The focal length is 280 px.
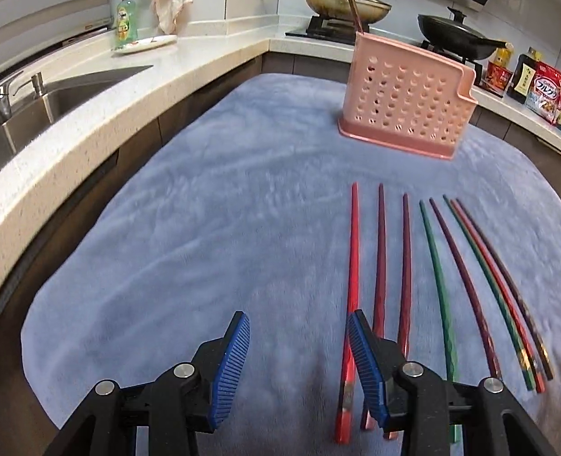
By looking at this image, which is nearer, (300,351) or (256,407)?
(256,407)

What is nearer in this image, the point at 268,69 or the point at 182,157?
the point at 182,157

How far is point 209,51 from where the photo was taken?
502mm

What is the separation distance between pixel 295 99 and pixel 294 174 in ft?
0.743

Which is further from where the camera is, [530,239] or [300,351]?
[530,239]

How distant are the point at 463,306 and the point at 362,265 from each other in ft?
0.317

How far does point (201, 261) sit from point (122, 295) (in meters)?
0.067

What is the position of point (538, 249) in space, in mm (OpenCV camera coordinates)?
(335, 22, 249)

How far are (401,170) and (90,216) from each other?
1.217 ft

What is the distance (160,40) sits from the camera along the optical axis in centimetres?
63.1

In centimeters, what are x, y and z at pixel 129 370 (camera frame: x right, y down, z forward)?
(-9.9, 9.0, 14.4)

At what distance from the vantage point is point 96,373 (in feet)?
0.451

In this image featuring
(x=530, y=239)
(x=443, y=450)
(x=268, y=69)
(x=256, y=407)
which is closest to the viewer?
(x=443, y=450)

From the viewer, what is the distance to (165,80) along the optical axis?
13.63 inches

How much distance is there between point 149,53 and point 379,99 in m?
0.570

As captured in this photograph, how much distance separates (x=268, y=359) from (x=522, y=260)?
301mm

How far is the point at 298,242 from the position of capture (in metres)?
0.225

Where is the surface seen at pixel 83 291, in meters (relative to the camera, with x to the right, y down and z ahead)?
(-0.152, 0.046, 0.172)

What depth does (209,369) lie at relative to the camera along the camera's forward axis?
7.8 cm

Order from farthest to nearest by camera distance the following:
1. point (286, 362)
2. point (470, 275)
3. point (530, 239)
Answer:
point (530, 239)
point (470, 275)
point (286, 362)

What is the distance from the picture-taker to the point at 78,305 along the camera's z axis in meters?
0.163

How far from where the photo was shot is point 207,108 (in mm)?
490

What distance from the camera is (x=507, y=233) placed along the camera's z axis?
261 mm
